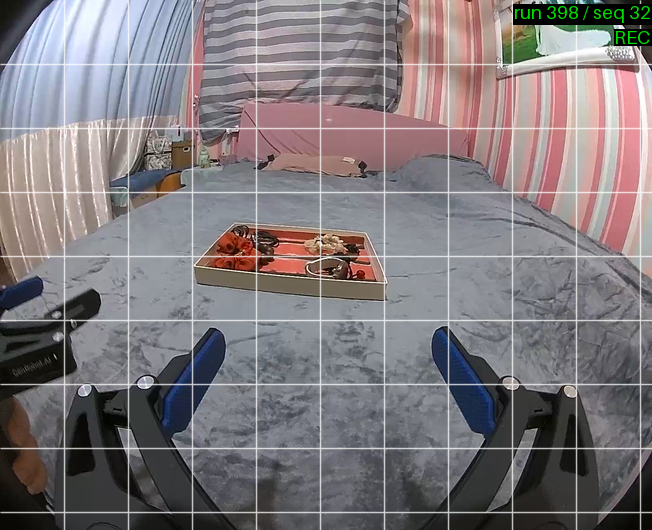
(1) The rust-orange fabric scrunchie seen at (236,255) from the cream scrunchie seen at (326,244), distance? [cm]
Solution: 21.7 cm.
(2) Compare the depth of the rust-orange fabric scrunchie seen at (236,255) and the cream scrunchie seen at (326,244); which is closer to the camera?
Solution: The rust-orange fabric scrunchie.
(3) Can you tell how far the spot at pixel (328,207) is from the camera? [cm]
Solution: 91.7 cm.
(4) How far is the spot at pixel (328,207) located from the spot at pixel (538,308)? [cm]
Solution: 75.2 cm.
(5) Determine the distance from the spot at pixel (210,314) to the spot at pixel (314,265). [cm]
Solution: 21.0 cm.
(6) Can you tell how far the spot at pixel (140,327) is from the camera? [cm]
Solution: 28.5 cm.
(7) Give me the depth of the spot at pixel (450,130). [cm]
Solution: 181.4 cm.
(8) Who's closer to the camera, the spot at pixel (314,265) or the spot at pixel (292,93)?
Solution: The spot at pixel (314,265).
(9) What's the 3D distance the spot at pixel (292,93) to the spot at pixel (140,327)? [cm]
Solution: 213.3 cm.
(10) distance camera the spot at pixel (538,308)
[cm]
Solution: 36.5 cm.
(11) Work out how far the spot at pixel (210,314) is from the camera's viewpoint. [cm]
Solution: 34.0 cm.
